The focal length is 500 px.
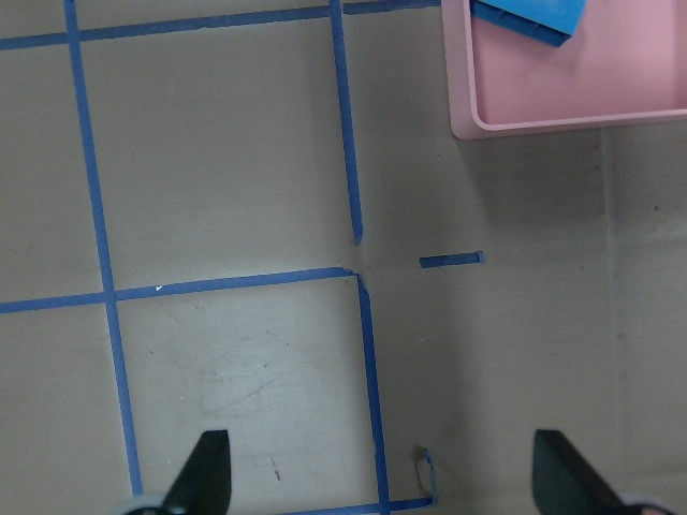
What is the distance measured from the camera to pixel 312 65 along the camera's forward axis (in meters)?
0.456

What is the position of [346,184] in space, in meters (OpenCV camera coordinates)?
(-0.002, -0.068, 0.466)

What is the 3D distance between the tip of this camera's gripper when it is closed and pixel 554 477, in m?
0.052

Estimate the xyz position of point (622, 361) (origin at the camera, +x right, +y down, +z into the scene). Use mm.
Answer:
(268, 103, 486)

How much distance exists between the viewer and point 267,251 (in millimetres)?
470

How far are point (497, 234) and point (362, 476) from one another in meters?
0.272

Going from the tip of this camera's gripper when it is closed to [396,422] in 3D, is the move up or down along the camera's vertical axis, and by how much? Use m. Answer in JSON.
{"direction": "down", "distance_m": 0.104}

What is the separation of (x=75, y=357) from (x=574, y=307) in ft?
1.582

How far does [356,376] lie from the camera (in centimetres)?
48.2

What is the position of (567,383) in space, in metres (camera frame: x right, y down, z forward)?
(0.215, 0.125, 0.486)

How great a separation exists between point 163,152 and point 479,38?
0.310 m

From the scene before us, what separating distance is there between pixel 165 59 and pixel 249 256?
196 millimetres

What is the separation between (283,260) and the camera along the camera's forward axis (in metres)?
0.471

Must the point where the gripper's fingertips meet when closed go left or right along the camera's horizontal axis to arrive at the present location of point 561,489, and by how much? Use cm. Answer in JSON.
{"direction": "right", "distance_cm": 4.3}

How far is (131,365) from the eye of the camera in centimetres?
47.6

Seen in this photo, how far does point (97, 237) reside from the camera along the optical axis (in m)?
0.465

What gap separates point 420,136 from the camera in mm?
464

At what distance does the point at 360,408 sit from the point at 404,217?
190mm

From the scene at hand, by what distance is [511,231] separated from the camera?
47.3cm

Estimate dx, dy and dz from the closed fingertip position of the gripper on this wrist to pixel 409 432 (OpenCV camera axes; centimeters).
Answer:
(4.8, 11.5, 32.7)

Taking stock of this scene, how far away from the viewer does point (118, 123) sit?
457mm

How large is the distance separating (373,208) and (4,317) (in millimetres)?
364
